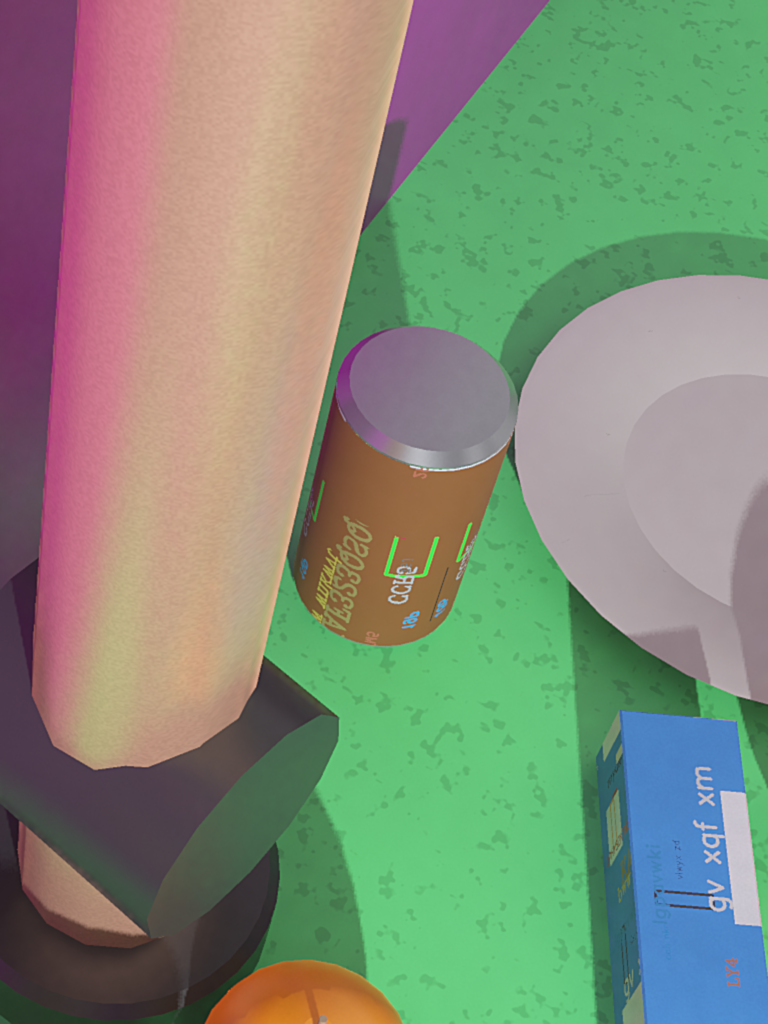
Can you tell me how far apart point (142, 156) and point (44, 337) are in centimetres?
24.2

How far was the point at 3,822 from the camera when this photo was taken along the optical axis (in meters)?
0.702

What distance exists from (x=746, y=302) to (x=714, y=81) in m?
0.168

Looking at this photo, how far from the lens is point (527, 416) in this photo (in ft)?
2.885

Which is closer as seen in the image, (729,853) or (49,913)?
(49,913)

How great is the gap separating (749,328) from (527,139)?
153 mm

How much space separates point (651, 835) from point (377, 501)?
0.154 m

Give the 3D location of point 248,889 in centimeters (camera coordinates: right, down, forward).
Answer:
(-4.6, 12.8, 70.2)

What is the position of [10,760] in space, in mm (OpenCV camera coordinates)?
(-109, 73, 607)

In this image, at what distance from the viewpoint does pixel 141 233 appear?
16.78 inches

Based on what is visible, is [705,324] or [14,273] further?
[705,324]

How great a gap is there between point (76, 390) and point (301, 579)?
1.105 ft

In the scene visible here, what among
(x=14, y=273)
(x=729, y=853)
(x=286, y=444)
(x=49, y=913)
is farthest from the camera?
(x=729, y=853)

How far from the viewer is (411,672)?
2.655 ft

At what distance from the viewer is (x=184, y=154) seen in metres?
0.405

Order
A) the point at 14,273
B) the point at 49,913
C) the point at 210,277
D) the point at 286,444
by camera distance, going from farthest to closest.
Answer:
the point at 49,913
the point at 14,273
the point at 286,444
the point at 210,277

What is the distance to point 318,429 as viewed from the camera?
0.875m

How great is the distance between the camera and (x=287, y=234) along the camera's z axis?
426mm

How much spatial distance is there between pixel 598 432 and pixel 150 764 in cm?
35.7

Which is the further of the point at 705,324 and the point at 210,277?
the point at 705,324

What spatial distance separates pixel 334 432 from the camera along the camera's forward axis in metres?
0.740

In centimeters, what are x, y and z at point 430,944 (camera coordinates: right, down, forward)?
(1.7, 15.4, 74.0)

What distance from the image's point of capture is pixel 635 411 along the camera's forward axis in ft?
2.970
